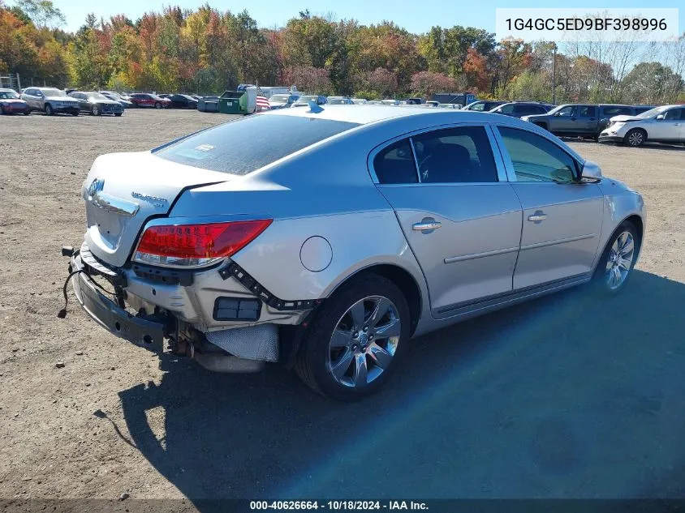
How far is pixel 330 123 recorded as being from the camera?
12.4ft

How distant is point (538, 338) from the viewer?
4.43 meters

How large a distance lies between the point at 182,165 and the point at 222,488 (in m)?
1.83

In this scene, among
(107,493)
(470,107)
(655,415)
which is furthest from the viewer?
(470,107)

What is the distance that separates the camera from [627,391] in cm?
369

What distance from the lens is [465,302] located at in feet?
12.9

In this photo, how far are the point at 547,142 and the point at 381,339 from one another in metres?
2.25

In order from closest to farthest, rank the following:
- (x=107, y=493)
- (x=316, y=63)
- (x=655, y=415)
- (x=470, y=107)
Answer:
(x=107, y=493)
(x=655, y=415)
(x=470, y=107)
(x=316, y=63)

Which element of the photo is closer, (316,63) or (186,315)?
(186,315)

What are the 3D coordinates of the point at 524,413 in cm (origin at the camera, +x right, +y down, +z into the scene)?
(106, 91, 341)

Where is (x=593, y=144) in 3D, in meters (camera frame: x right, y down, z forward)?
(10.34, -4.61, 24.20)

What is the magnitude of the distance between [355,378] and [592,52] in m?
53.2

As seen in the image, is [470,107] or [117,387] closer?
[117,387]

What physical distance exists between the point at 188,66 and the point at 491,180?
81.0 m

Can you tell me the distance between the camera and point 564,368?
3974 mm

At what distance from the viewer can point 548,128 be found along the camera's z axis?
25056 millimetres

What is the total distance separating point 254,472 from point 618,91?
174ft

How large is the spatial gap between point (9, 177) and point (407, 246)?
31.5 feet

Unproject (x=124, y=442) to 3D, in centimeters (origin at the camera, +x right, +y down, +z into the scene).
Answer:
(-113, 96, 305)

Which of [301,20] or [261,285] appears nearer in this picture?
[261,285]

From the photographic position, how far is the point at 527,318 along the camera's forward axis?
15.7 ft

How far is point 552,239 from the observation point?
440 cm

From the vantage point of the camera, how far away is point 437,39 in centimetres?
7462
